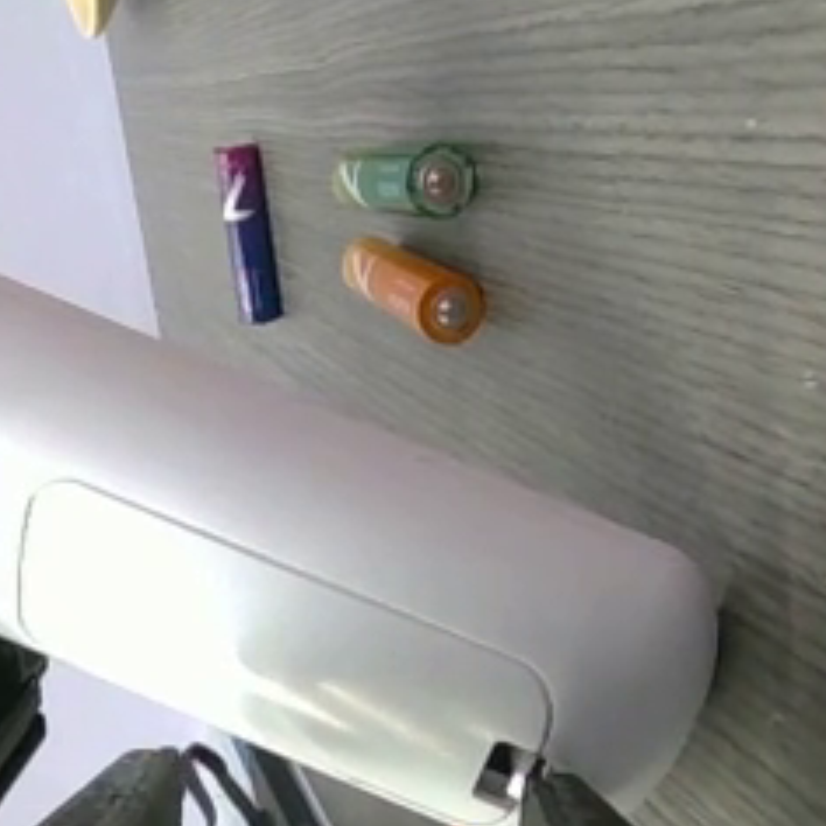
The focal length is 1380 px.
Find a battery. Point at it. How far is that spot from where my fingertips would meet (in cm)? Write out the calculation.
Where the fingertips would meet: pixel (347, 788), depth: about 14.9 cm
Battery: pixel (246, 218), depth: about 32.5 cm
Forward = object depth - fingertip depth = 32.5 - 14.9 = 17.6 cm
Right of the fingertips: about -2.7 cm
Down from the fingertips: about -11.4 cm
Distance = sqrt(forward^2 + right^2 + down^2) = sqrt(17.6^2 + (-2.7)^2 + (-11.4)^2) = 21.1 cm
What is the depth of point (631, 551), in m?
0.143
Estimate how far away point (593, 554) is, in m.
0.141
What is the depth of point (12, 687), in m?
0.211
